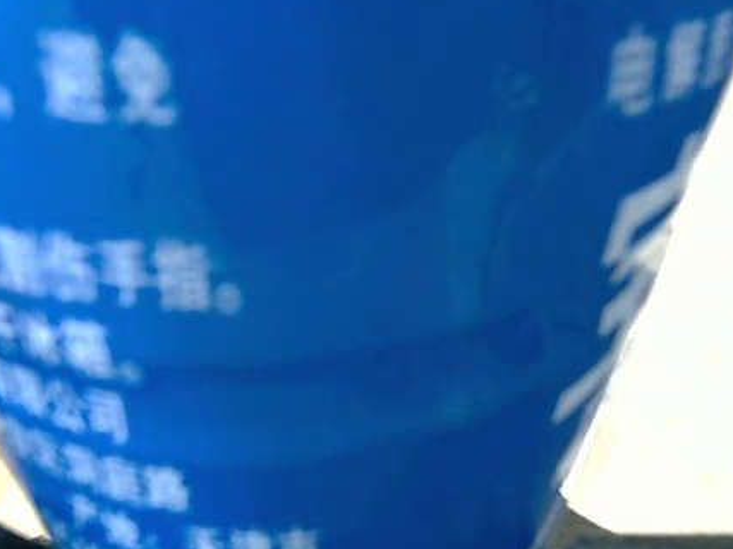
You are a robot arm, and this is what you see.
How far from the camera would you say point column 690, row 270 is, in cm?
27.4 cm
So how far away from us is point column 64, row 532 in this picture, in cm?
5.8 cm
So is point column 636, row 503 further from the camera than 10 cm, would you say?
yes
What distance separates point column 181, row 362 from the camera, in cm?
4.6 cm
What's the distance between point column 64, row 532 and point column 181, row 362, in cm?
2.4 cm
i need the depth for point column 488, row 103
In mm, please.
41 mm
